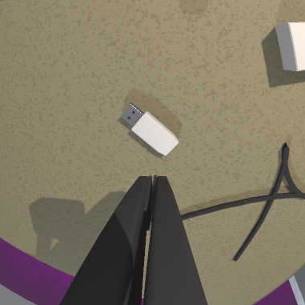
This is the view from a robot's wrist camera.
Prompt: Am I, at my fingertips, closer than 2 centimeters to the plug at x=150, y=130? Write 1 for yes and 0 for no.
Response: 0

